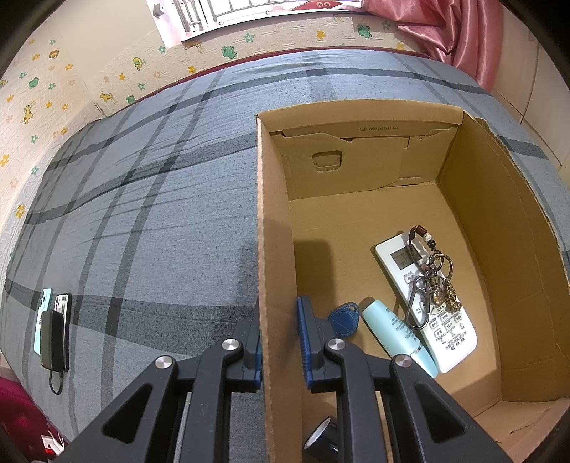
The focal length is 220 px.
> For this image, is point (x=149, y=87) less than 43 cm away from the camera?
No
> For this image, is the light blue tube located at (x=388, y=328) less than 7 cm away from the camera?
No
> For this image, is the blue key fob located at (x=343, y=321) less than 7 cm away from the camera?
No
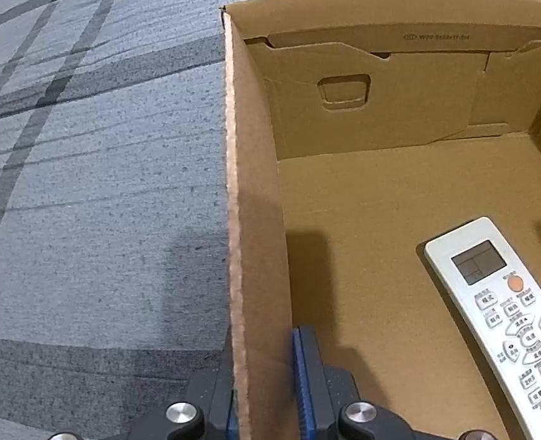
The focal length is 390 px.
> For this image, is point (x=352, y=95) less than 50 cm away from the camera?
Yes
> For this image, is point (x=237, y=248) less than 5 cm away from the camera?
No
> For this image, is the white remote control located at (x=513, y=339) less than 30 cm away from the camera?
Yes
